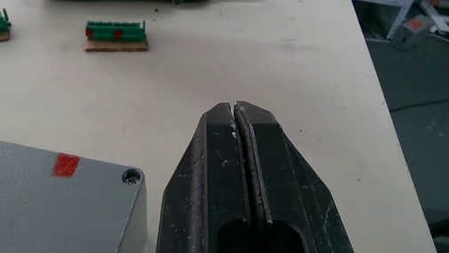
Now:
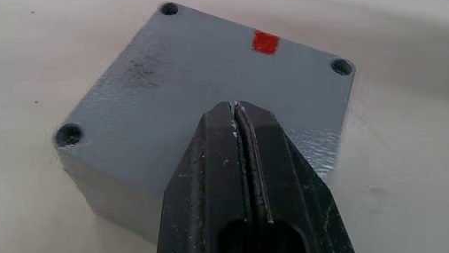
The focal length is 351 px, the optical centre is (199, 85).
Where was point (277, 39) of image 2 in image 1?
[78, 159]
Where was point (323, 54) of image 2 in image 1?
[117, 167]
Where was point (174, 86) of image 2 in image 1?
out of view
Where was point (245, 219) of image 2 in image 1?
on the gripper
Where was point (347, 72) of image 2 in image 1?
[137, 178]
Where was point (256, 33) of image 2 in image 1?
[59, 157]
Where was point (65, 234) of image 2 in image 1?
out of view
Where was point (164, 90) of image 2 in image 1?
out of view
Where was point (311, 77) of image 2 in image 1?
[105, 194]
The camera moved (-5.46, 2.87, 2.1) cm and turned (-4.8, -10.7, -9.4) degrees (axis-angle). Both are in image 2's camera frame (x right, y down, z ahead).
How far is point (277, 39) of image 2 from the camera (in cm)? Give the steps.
Same point in image 1: (78, 159)
Lens distortion: small
Without the rotation = (78, 159) rotated by (4.8, 10.7, 9.4) degrees = (141, 112)
Disparity in x = 141 − 277 = -136 px
Pixels from centre = 141 − 199 = -58 px
Depth = (focal length × move right − pixels from centre × move ahead) ÷ disparity = (351 × (-5.46) − (-58) × 2.1) ÷ (-136) = (-1916.46 − (-121.8)) ÷ (-136) = -1794.66 ÷ (-136) = 13.2 cm
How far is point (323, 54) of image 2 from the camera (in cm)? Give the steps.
Same point in image 1: (117, 167)
Lens distortion: small
Without the rotation = (117, 167) rotated by (4.8, 10.7, 9.4) degrees = (175, 126)
Disparity in x = 175 − 323 = -148 px
Pixels from centre = 175 − 199 = -24 px
Depth = (focal length × move right − pixels from centre × move ahead) ÷ disparity = (351 × (-5.46) − (-24) × 2.1) ÷ (-148) = (-1916.46 − (-50.4)) ÷ (-148) = -1866.06 ÷ (-148) = 12.6 cm
